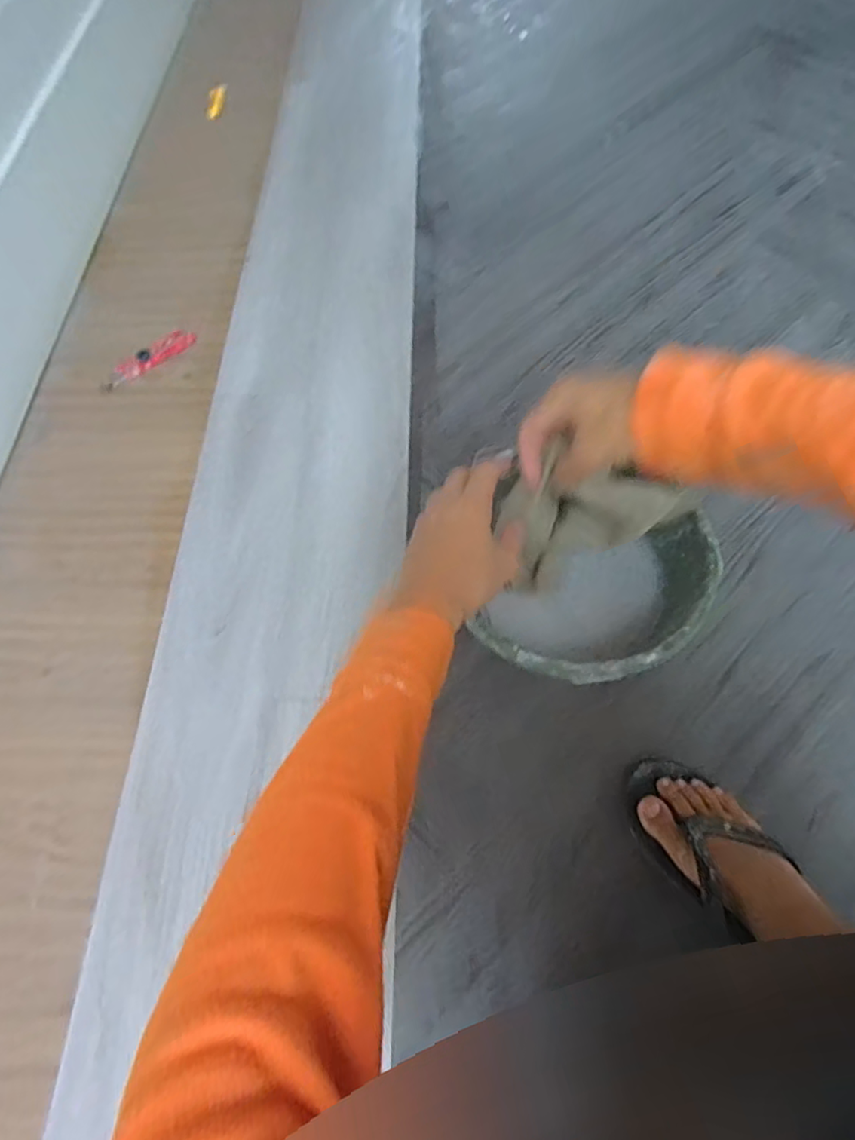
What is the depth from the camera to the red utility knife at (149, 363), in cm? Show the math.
Opposite edges: (102, 385), (195, 334)
Real span across the line of sight ≈ 16.9 cm
Span in pixels = √((195 − 102)² + (385 − 334)²) = 106 px
Focal length ≈ 560 px
Depth = focal length × real span ÷ span in pixels = 560 × 16.9 ÷ 106 = 89.3 cm
